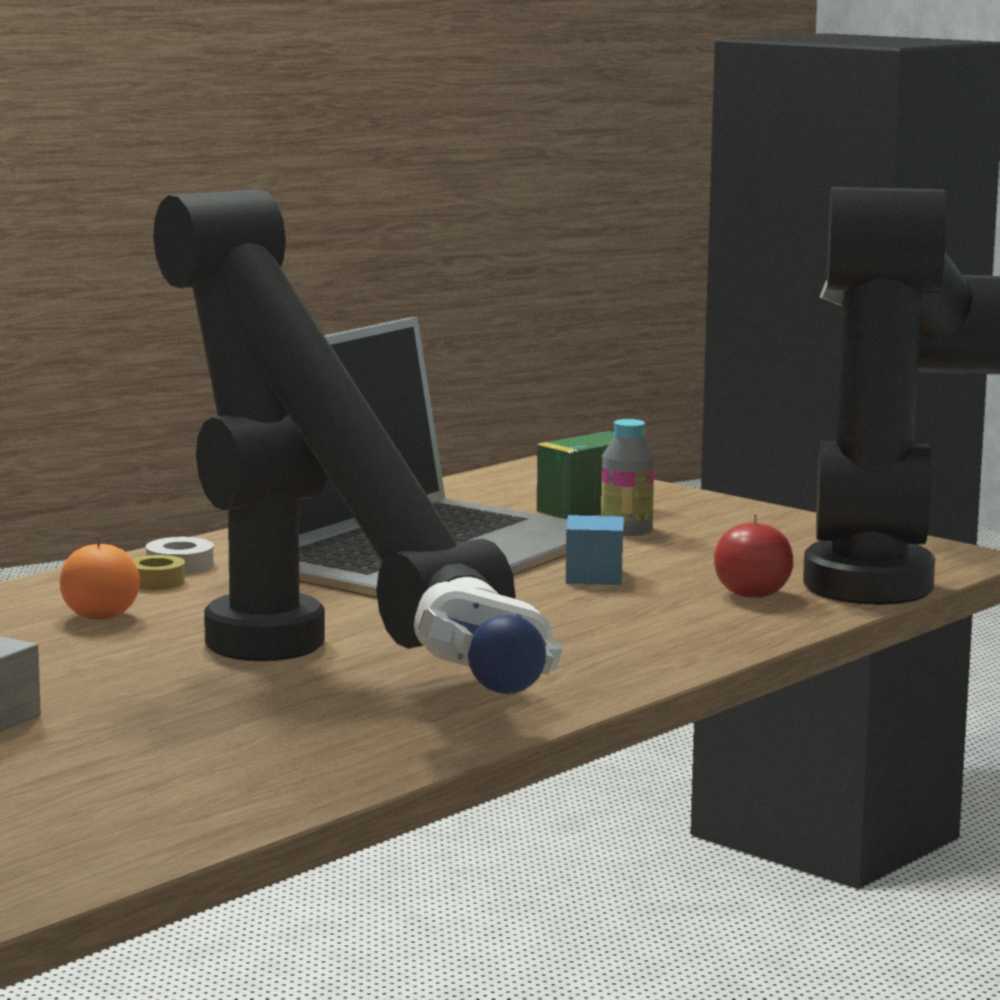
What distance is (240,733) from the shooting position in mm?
1818

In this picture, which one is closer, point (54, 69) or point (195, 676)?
point (195, 676)

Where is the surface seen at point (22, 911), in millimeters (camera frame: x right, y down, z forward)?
(-295, 254, 1491)

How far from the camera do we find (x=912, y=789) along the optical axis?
366.4cm

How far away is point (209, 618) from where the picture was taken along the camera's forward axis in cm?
200.6

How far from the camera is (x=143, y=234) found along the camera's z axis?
17.398ft

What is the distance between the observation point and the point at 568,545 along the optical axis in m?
2.225

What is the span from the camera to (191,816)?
1.650m

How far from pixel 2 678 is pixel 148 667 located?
0.609 ft

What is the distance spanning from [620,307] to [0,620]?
398.8 centimetres

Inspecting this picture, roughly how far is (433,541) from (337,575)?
0.999ft

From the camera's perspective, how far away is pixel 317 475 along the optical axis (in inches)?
78.41

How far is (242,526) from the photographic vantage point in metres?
1.988

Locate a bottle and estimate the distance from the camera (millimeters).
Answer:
(629, 478), 2394 millimeters

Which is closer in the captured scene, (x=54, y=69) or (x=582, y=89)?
(x=54, y=69)

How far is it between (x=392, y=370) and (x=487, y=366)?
3379mm

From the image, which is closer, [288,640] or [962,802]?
[288,640]

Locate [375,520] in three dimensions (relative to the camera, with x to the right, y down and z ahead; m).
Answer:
(-0.100, 0.016, 1.930)
